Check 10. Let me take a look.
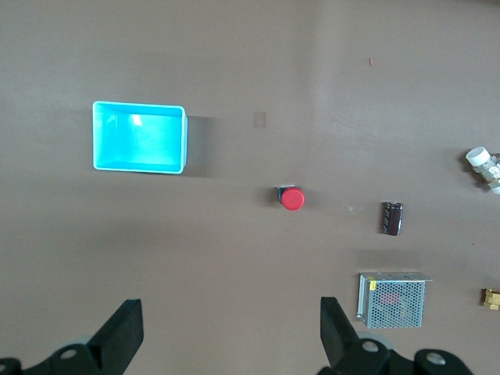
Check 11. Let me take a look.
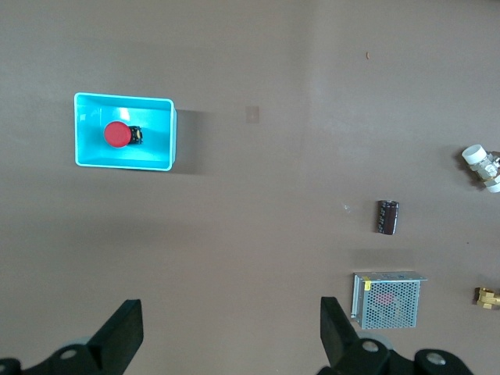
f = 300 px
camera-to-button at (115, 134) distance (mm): 443
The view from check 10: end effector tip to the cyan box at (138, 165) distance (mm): 435
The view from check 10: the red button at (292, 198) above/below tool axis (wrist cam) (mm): 19 up
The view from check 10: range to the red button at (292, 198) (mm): 504
